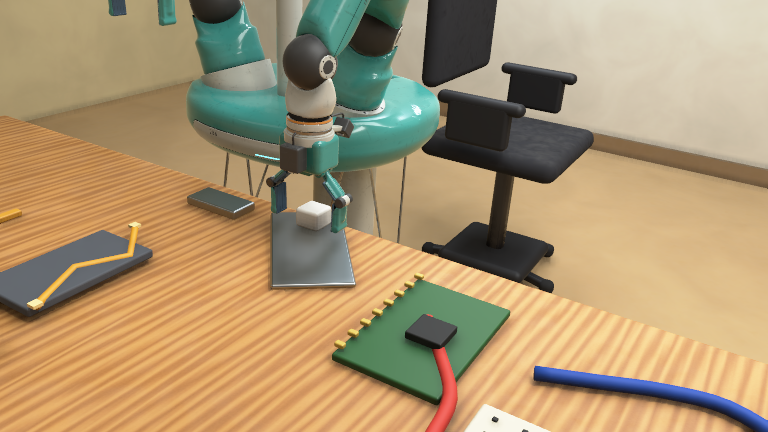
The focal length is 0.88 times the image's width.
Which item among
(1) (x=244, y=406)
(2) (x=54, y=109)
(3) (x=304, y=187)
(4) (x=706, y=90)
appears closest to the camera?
(1) (x=244, y=406)

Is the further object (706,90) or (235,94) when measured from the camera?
(706,90)

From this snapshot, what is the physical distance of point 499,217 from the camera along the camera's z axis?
238.2cm

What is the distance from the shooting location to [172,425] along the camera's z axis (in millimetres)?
632

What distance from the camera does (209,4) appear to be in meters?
1.389

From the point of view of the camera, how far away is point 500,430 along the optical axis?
2.076 ft

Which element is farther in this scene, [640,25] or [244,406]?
[640,25]

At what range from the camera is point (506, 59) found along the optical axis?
394.4 centimetres

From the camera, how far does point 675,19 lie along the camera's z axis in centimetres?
341.6

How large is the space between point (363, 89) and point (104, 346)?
2.320 feet

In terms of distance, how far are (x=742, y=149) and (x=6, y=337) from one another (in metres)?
3.561

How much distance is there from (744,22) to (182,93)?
10.620 ft

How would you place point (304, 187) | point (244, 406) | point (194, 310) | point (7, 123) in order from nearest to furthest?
1. point (244, 406)
2. point (194, 310)
3. point (7, 123)
4. point (304, 187)

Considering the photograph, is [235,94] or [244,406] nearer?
[244,406]

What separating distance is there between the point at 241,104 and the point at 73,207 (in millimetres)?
414

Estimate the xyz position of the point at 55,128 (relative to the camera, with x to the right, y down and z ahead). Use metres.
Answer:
(-1.756, -0.468, 3.615)

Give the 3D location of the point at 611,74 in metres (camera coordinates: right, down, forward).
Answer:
(1.233, -0.767, 3.668)

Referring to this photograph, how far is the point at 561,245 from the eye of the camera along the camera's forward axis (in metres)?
2.713

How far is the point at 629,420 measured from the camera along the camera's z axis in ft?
2.217

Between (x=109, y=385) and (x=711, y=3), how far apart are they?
3.453 m

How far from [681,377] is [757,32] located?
10.152 feet

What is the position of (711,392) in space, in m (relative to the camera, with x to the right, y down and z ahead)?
(0.350, 0.189, 0.723)

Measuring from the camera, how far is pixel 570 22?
368.6 cm
